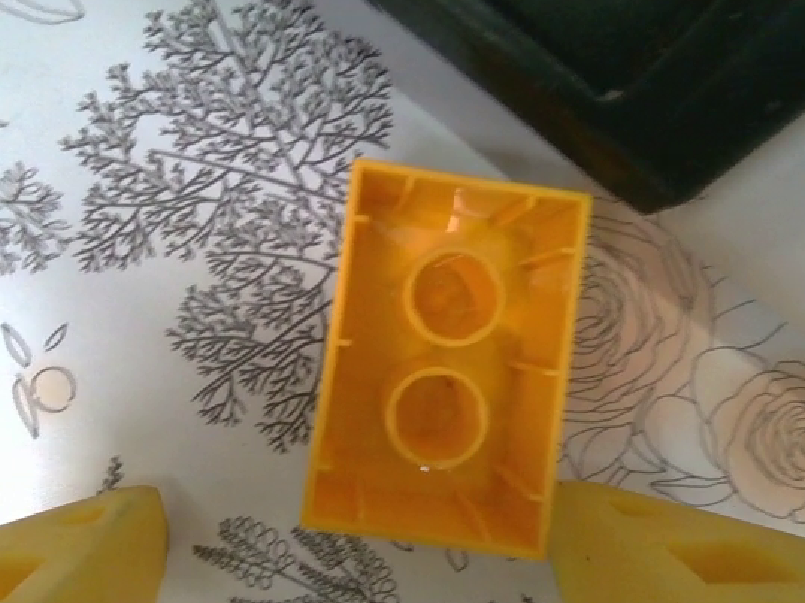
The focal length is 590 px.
<question>In this image, how far are the gripper's fingertips from the black bin near (645, 67)?
A) 37 millimeters
B) 74 millimeters</question>
<answer>B</answer>
